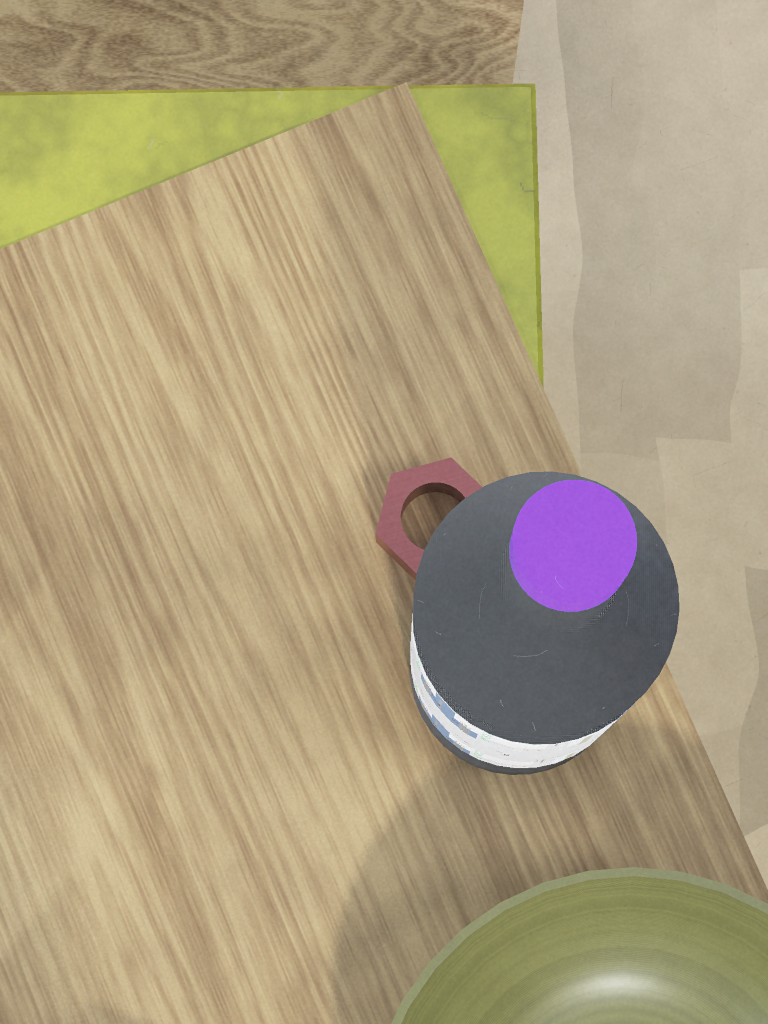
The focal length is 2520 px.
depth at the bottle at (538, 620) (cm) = 65
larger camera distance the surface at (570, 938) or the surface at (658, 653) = surface at (570, 938)
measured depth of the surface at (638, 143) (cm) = 177
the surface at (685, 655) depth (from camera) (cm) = 171
